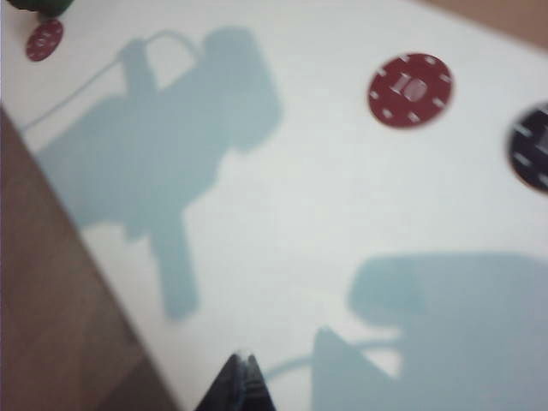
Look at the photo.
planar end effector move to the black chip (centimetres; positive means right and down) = [+11.0, -2.3]
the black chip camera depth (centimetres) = 16.1
